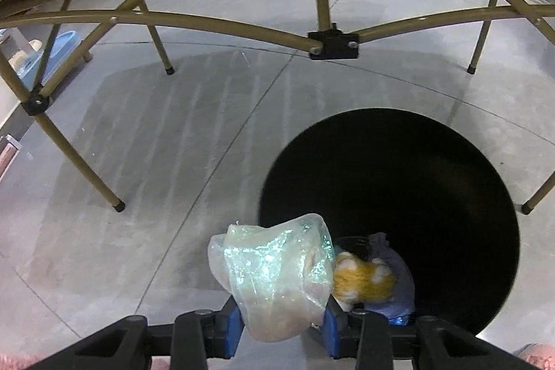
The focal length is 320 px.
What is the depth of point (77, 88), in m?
0.81
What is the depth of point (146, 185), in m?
0.60
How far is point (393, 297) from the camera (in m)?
0.42
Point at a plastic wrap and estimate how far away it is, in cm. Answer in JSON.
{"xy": [274, 277], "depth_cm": 12.7}
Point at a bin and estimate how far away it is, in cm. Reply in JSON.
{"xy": [495, 210], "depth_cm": 23.7}
